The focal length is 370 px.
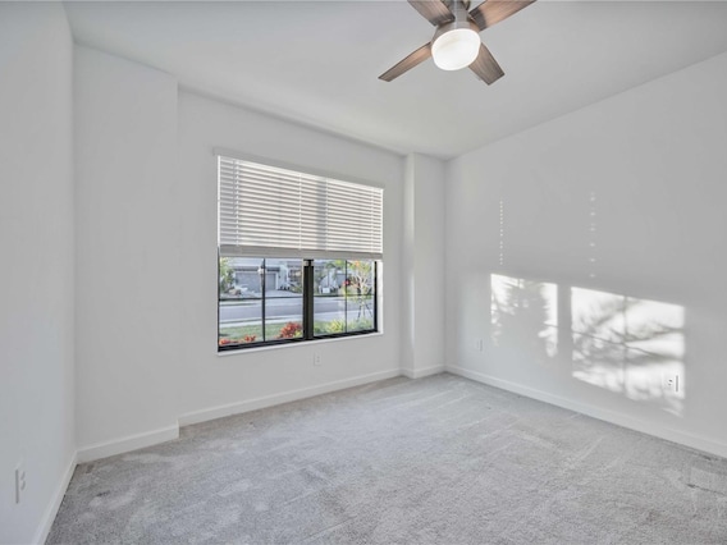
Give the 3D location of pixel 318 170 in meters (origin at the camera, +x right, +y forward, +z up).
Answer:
(-0.45, 3.71, 1.02)

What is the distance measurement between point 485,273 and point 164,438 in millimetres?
3331

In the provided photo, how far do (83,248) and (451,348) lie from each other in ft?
12.2

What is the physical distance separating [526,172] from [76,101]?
3.69 m

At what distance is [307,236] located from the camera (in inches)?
145

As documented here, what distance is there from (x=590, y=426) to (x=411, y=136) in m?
3.09

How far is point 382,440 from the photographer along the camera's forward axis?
2.70 meters

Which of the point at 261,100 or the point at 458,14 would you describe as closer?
the point at 458,14

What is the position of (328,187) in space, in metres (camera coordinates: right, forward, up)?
(-0.36, 3.84, 0.89)

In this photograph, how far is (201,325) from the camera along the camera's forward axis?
310 cm

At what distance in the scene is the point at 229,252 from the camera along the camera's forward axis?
322cm

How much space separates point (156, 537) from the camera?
175 cm

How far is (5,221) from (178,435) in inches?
76.6

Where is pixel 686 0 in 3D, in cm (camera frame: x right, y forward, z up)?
(175, 193, 147)

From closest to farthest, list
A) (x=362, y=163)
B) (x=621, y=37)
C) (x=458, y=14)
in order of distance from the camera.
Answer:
(x=458, y=14)
(x=621, y=37)
(x=362, y=163)

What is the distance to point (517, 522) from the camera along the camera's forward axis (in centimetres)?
181

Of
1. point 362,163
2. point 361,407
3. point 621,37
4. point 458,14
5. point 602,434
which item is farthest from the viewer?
point 362,163

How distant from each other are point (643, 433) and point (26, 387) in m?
3.83

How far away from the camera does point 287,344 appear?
3.57m

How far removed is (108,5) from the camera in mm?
2079

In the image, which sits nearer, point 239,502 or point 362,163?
point 239,502

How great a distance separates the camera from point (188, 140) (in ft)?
9.98
